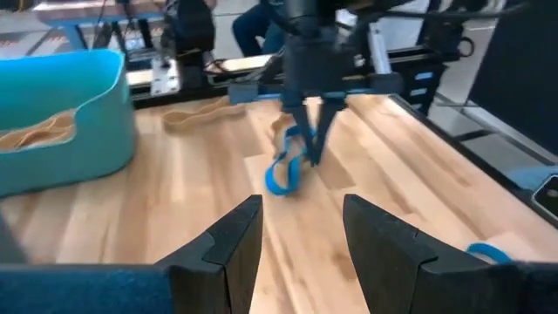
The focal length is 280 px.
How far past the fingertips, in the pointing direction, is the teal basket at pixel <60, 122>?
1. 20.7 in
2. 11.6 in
2
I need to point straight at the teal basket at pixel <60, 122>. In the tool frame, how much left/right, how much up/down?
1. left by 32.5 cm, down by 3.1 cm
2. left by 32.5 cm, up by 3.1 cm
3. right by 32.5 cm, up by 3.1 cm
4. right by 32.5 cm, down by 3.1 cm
1
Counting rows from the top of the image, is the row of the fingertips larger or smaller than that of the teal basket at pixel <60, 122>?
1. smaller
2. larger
2
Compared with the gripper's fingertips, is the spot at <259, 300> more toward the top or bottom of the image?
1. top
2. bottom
2
